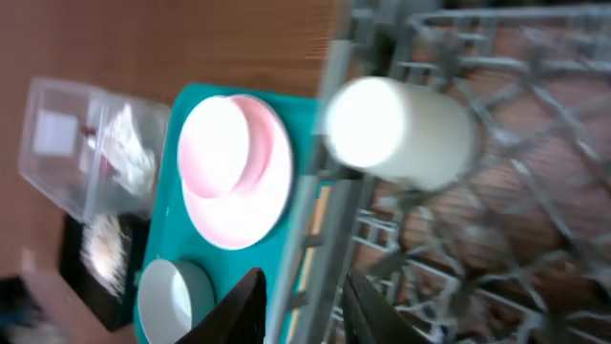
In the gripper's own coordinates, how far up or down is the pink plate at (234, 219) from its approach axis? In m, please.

The up/down offset of the pink plate at (234, 219) from the tool axis, in gripper coordinates, is 0.143 m down.

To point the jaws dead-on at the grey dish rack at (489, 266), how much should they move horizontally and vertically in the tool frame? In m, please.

Move the gripper 0.142 m to the right and 0.093 m down.

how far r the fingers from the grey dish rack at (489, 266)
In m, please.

approx 0.205 m

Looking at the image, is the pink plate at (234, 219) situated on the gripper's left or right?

Hmm, left.

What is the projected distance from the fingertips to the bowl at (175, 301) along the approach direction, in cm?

That'd be 24.8 cm.

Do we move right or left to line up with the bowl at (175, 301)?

For the bowl at (175, 301), it's left.

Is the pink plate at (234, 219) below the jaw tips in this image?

No.

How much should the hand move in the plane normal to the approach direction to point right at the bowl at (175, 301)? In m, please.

Aligning the claw with the bowl at (175, 301) in the gripper's frame takes 0.183 m to the left and 0.279 m down.

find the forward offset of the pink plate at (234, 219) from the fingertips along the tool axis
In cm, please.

About 25.2 cm.

